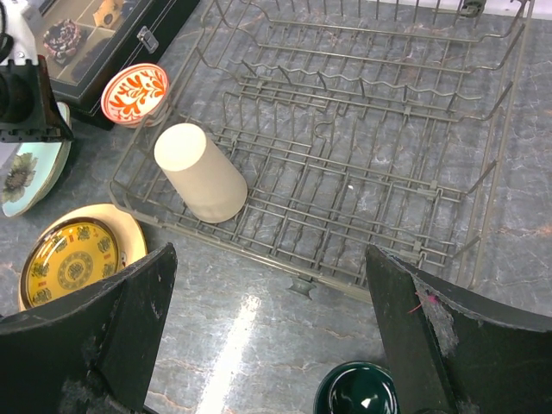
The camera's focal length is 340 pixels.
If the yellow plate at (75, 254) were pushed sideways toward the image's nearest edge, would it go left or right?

left

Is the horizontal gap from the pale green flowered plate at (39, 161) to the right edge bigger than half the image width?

yes

